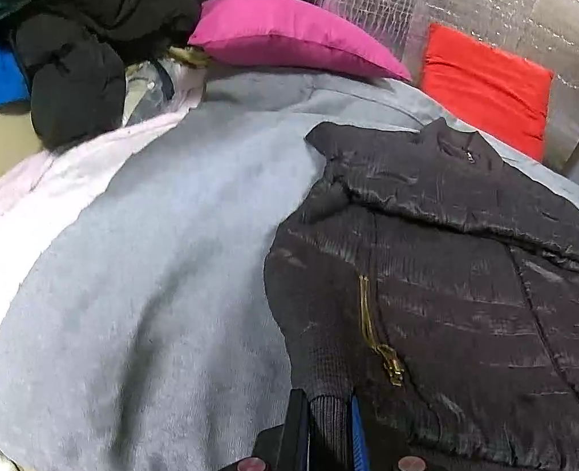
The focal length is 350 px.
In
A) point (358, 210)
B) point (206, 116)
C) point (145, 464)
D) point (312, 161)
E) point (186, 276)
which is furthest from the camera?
point (206, 116)

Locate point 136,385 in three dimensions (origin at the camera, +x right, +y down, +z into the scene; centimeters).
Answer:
(-10.0, 8.9, 19.3)

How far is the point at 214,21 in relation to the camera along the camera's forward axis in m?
0.445

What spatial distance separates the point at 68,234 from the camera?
0.294m

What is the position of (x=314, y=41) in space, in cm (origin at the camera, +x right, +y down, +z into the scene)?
(3.1, -31.3, 50.1)

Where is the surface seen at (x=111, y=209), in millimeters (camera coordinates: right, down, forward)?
(-181, -34, 328)

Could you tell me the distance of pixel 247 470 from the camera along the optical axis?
7.0cm

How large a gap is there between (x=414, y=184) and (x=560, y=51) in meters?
0.859

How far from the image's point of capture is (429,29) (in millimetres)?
819

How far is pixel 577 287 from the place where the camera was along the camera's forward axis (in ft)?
0.982

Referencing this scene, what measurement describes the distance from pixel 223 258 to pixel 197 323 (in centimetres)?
6.4

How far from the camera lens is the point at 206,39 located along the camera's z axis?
17.38 inches

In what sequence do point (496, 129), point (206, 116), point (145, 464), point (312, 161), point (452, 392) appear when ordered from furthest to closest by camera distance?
1. point (496, 129)
2. point (206, 116)
3. point (312, 161)
4. point (452, 392)
5. point (145, 464)

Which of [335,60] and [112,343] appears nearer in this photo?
[112,343]

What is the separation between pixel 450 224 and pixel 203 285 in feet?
0.815

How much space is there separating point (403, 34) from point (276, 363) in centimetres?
98.5

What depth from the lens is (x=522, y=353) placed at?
0.227m

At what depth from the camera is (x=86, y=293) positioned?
243 mm

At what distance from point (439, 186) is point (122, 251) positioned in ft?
1.097

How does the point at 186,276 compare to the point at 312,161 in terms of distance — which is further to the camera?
the point at 312,161

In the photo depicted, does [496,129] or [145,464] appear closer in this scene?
[145,464]

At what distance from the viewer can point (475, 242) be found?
1.102 feet

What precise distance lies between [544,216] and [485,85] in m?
0.543
